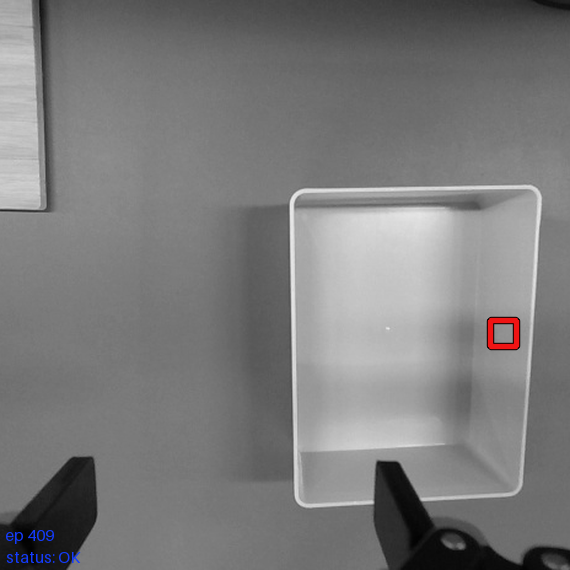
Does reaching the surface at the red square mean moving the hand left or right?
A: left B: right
B: right
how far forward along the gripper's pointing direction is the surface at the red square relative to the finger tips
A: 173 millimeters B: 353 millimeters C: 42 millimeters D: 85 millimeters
B: 353 millimeters
